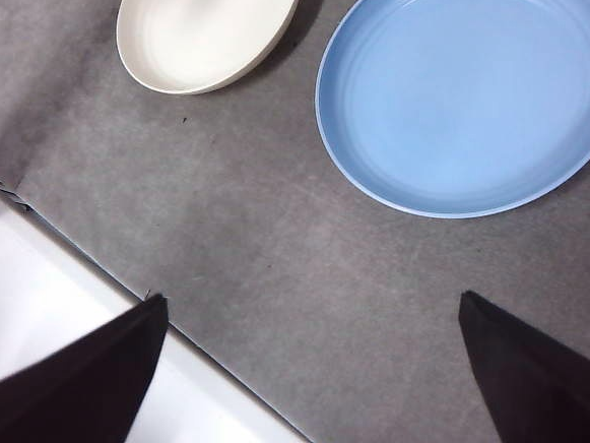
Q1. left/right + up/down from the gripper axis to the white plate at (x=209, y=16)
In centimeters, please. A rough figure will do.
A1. 10 centimeters left, 7 centimeters up.

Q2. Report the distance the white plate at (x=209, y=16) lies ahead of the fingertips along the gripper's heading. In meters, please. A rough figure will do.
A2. 0.37 meters.

